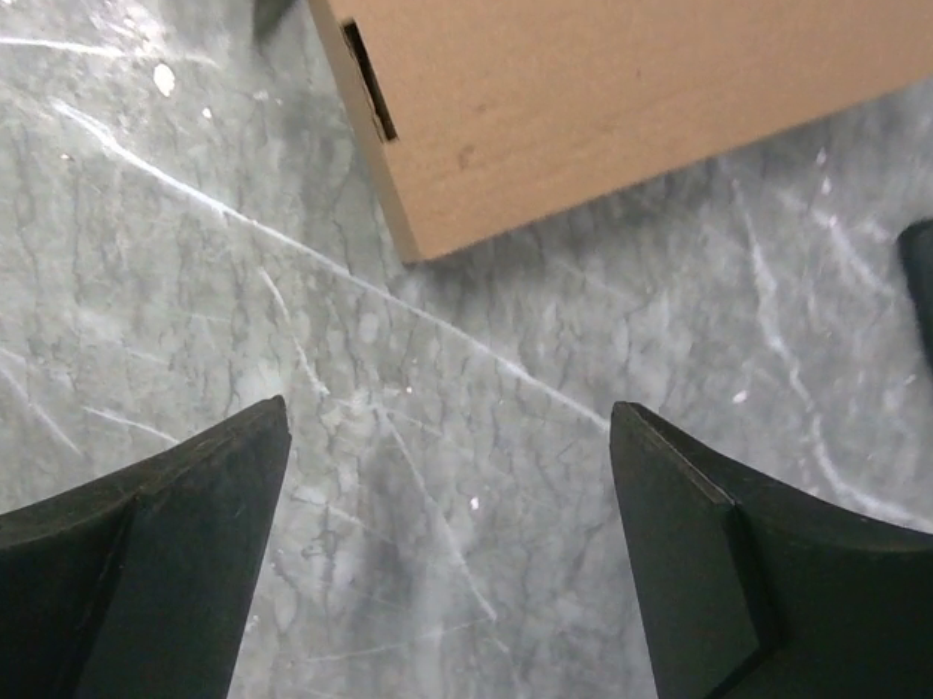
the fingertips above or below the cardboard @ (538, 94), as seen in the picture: below
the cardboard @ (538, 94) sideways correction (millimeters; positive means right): 22
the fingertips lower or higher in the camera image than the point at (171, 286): lower
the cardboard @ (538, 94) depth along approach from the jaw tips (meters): 0.073
